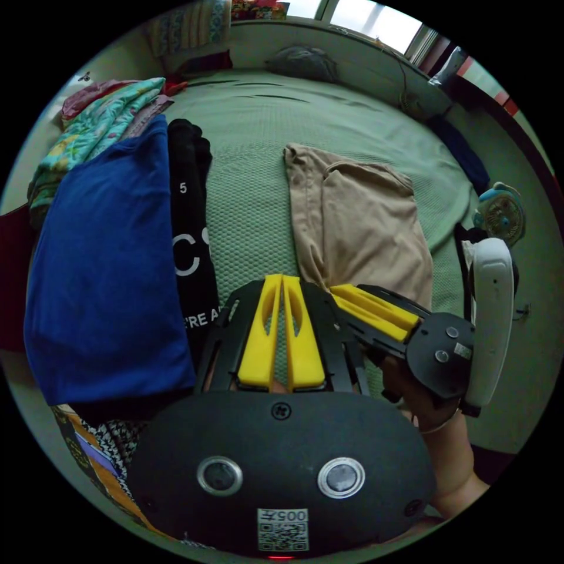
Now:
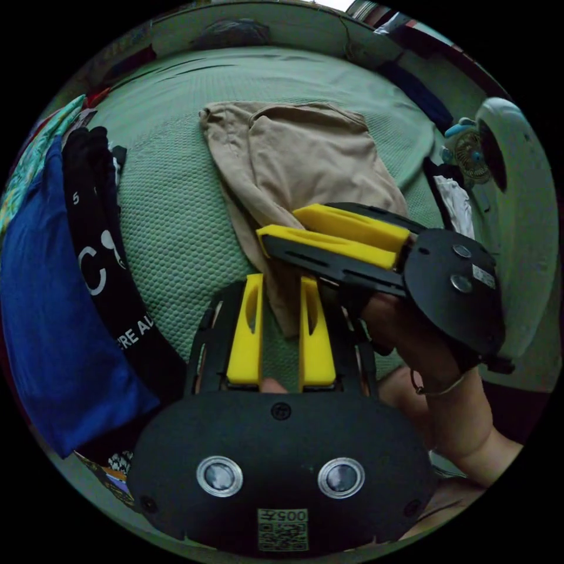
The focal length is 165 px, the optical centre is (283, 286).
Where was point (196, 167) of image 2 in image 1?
[277, 198]
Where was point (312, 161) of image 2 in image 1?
[367, 219]
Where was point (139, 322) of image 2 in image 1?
[213, 310]
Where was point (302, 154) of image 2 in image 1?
[361, 211]
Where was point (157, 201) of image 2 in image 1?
[241, 216]
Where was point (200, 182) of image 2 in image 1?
[279, 213]
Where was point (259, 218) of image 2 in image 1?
[322, 256]
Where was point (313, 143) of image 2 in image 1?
[370, 202]
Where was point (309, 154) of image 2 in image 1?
[366, 212]
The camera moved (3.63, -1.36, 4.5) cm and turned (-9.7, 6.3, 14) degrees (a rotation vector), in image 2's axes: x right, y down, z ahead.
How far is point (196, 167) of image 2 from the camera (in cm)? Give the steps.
Match in image 1: (277, 198)
Lens distortion: too large to triangulate
Estimated depth ≈ 14.8 cm
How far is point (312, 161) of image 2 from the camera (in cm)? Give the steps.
Match in image 1: (367, 219)
Lens distortion: too large to triangulate
Estimated depth ≈ 16.5 cm
